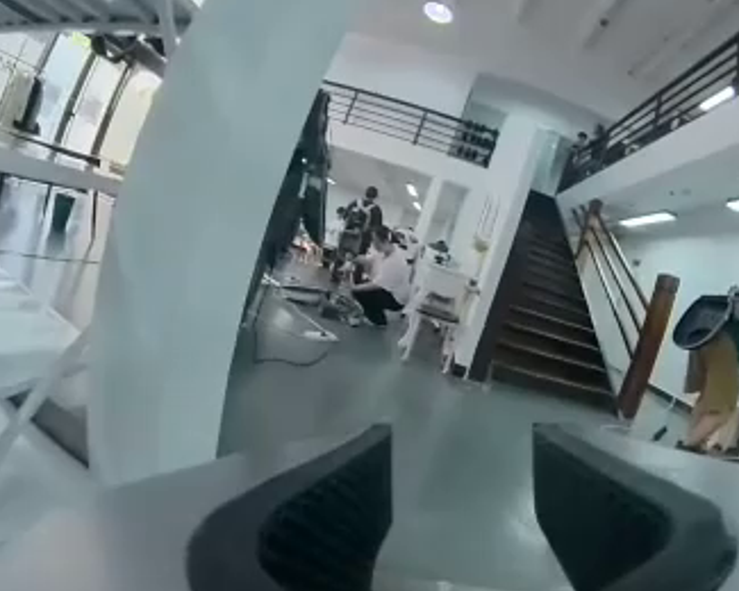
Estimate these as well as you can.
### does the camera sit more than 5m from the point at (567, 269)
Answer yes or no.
No

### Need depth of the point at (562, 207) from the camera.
Roughly 5.24m

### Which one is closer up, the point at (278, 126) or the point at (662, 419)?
The point at (278, 126)

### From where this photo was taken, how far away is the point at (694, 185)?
Roughly 2.48m

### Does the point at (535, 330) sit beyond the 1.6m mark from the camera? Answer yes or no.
Yes

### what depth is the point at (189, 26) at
Roughly 0.54m

